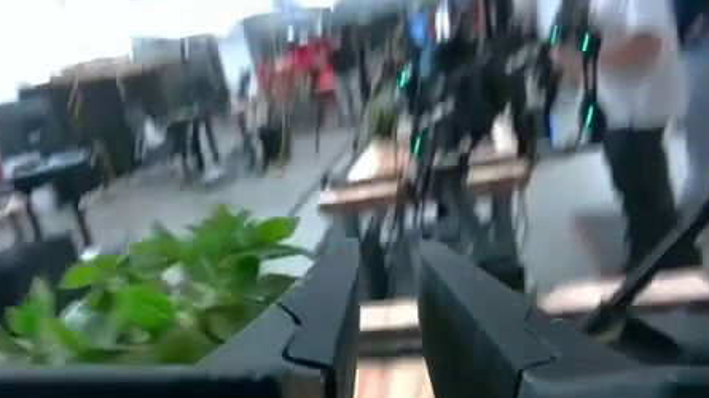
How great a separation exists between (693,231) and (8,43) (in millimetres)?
4808

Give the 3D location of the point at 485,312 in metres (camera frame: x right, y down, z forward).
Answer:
(0.018, 0.016, 0.074)

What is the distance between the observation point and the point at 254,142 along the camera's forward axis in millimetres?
5024

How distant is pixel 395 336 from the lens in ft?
3.08

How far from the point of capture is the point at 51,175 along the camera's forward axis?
3.94 meters

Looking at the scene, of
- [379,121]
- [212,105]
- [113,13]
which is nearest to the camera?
[379,121]

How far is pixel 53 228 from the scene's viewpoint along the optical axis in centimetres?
393.1

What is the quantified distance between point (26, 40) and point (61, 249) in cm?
190.0

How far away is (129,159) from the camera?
4706mm

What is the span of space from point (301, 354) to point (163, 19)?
197.91 inches

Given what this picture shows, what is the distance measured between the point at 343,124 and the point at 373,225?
8.819ft

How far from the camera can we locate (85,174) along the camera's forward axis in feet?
13.50

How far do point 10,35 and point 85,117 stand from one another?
828 mm

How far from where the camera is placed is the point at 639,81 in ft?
6.27

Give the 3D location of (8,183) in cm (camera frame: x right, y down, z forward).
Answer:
(-262.2, -11.5, 385.2)

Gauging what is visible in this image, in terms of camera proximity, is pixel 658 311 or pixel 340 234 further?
pixel 340 234

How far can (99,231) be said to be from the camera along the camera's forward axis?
4.39m

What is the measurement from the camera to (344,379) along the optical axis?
0.07 metres

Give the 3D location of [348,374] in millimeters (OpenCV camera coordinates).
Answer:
(-1, 24, 73)

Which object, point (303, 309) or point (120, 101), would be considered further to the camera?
point (120, 101)

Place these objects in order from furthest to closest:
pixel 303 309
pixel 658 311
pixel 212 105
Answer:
pixel 212 105, pixel 658 311, pixel 303 309

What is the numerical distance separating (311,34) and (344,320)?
491.1cm

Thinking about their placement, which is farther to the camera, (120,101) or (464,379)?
(120,101)
